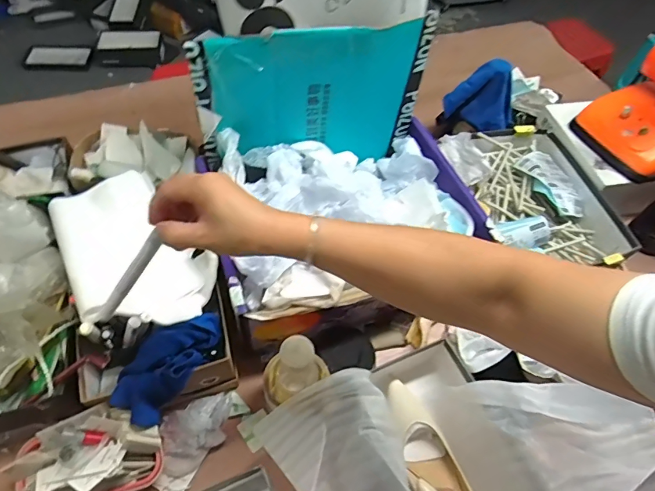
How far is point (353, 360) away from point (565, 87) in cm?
127.9

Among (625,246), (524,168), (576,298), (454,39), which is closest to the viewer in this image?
(576,298)

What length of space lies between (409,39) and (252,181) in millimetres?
305

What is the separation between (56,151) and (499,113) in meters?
0.839

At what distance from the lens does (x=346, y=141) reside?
75.4cm

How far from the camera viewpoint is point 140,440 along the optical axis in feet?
1.734

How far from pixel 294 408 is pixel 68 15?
263.2 cm

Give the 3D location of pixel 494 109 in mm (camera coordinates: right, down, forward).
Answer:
(329, -270, 885)

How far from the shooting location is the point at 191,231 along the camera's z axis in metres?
0.384

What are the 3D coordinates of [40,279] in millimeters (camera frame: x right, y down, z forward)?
(-380, 45, 571)

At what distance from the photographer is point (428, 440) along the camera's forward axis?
61.3 centimetres

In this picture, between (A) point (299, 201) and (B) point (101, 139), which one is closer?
(A) point (299, 201)

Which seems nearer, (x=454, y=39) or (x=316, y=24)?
(x=316, y=24)

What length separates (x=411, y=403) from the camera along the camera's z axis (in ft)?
2.092

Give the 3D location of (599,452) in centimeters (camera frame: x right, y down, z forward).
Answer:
(31.9, 24.3, 52.9)

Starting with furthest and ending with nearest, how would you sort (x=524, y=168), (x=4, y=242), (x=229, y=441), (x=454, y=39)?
1. (x=454, y=39)
2. (x=524, y=168)
3. (x=229, y=441)
4. (x=4, y=242)

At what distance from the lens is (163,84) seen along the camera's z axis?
98.0cm

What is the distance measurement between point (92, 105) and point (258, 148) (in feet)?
1.696

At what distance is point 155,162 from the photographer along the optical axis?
2.509ft

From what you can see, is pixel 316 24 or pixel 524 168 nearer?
pixel 316 24

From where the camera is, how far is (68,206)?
24.89 inches

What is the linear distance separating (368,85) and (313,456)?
0.534 metres

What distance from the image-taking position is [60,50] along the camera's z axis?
2092mm
